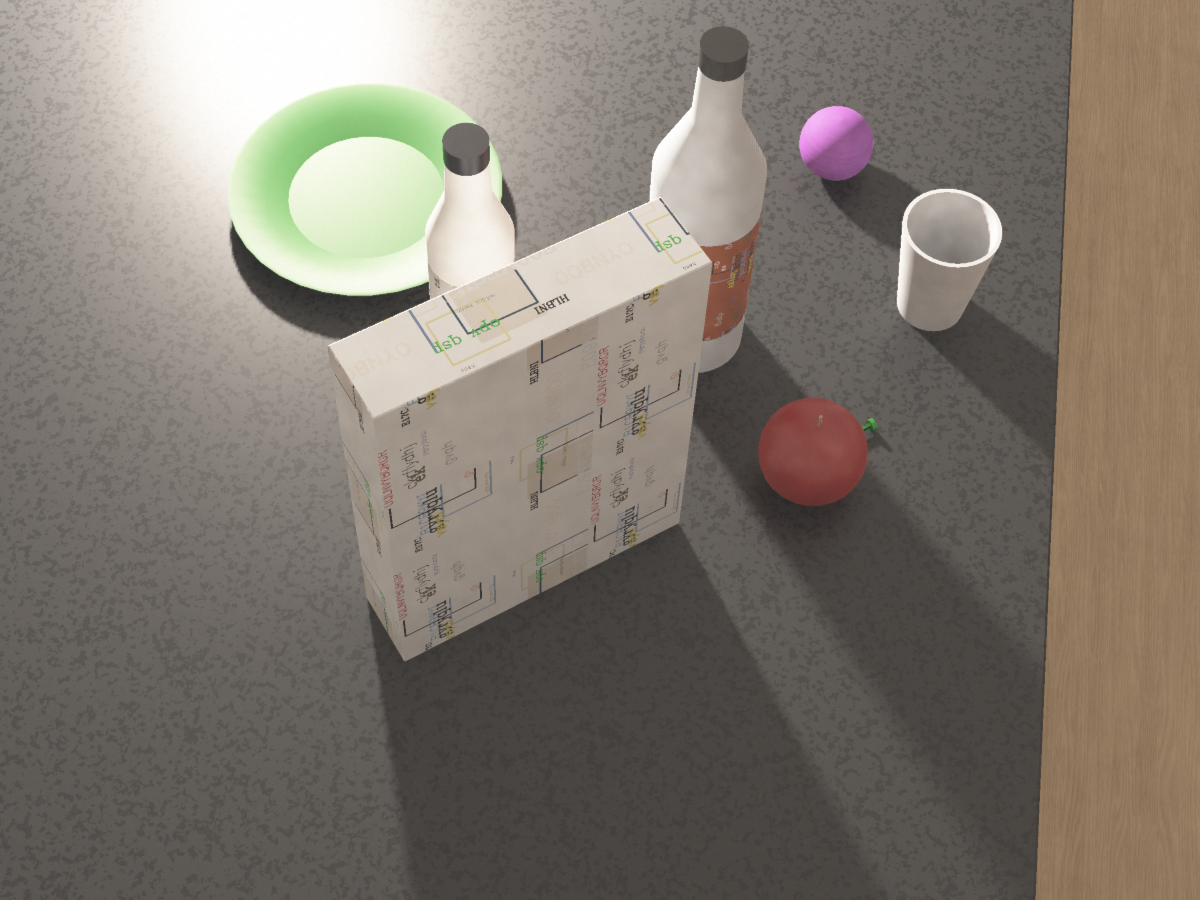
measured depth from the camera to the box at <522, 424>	1.13 meters
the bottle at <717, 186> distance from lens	1.25 meters
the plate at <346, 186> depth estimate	1.50 meters
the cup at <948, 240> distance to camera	1.44 meters
